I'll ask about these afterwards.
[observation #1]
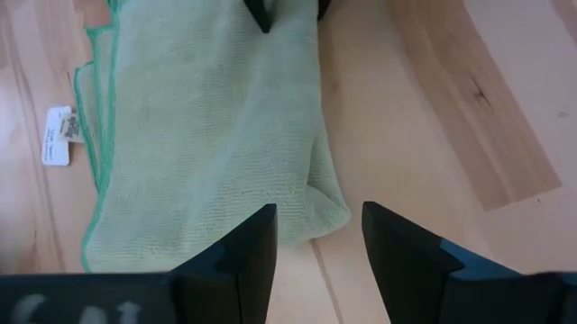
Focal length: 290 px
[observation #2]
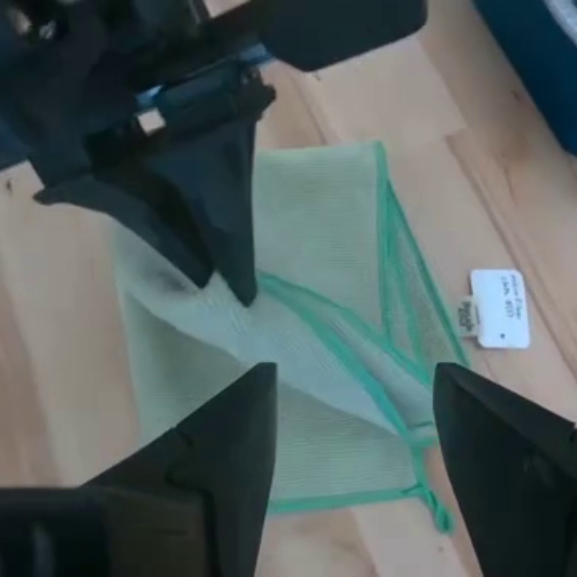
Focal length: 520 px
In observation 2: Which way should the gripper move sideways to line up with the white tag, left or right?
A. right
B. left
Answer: A
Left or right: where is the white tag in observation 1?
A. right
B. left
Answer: B
